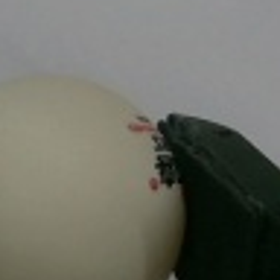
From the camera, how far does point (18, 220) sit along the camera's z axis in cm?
7.3

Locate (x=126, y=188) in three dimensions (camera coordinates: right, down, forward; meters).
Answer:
(-0.002, 0.006, 0.078)

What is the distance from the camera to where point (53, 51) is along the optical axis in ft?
0.53

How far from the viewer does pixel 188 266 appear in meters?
0.09

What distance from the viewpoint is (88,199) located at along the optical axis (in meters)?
0.07

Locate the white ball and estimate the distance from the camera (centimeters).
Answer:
(45, 211), 7.3 centimeters

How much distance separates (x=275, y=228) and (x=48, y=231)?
2.5 cm

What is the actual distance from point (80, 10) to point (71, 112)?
0.310 feet

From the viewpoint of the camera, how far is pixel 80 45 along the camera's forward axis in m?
0.17

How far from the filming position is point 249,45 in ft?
0.59

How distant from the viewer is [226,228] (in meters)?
0.08

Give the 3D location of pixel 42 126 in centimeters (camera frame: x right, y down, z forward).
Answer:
(-1.2, -0.2, 7.8)

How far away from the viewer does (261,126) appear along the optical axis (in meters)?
0.17
